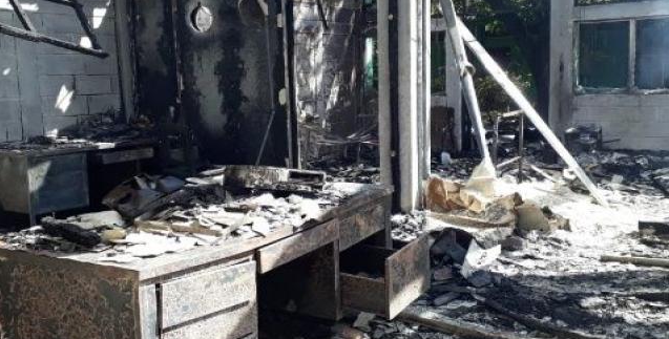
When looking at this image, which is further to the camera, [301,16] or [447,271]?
[301,16]

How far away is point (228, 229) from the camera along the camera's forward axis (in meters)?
3.11

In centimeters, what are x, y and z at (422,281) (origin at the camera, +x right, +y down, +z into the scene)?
(57, 72, 401)

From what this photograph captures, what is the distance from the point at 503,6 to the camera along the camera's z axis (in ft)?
41.9

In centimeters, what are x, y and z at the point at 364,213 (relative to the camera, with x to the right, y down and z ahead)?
(20, 29, 401)

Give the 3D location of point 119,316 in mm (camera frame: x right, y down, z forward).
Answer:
(-908, 620, 2584)

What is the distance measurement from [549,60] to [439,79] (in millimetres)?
2189

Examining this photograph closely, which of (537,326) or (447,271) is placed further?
(447,271)

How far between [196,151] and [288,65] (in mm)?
1673

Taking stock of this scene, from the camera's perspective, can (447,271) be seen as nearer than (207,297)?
No

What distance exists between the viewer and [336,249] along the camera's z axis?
12.0 ft

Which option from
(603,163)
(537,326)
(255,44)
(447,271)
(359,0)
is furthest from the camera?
(359,0)

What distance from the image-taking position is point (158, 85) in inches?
321

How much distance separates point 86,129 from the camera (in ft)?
25.2

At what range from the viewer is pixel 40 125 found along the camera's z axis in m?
7.30

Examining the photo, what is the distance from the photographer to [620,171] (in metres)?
9.35

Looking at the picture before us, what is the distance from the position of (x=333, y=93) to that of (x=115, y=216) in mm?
8272

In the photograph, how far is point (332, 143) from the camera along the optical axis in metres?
9.56

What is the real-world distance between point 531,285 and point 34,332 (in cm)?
360

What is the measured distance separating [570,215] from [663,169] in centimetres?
331

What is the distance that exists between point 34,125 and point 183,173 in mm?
1857

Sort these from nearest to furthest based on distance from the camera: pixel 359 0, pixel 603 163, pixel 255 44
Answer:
pixel 255 44 < pixel 603 163 < pixel 359 0

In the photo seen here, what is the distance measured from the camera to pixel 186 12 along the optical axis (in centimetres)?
779
